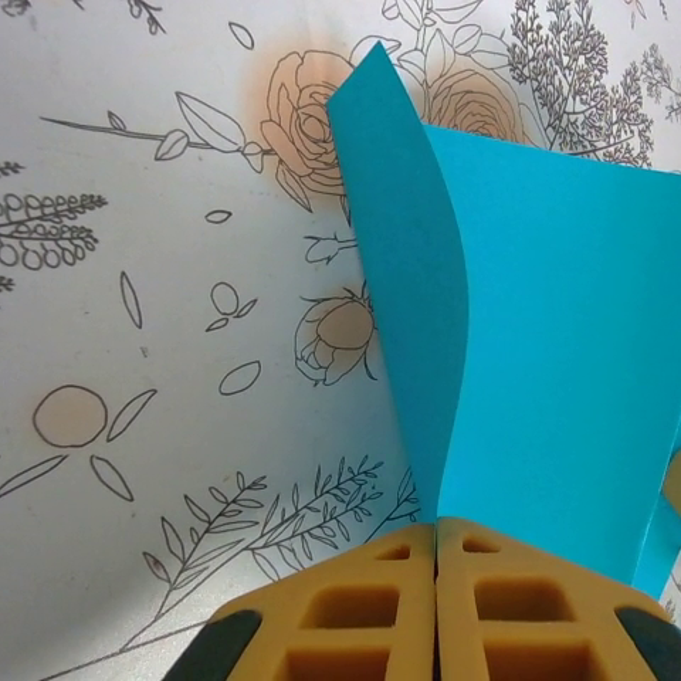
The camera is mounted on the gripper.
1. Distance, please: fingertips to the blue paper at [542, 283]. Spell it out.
Five centimetres
